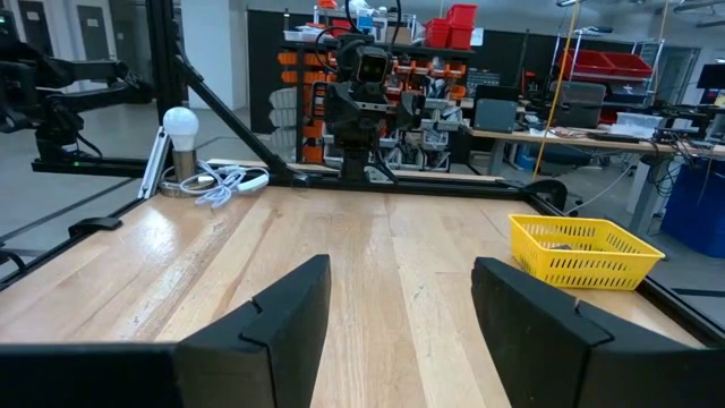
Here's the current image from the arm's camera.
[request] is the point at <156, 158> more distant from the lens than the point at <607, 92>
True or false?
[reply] false
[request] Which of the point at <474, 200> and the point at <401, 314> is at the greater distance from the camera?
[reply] point at <474, 200>
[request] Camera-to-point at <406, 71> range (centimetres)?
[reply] 223.4
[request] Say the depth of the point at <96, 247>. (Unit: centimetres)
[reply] 46.2
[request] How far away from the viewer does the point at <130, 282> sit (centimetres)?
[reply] 39.8
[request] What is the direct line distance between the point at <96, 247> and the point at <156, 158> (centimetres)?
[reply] 24.7
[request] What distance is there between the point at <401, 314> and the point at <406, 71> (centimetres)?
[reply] 208.8
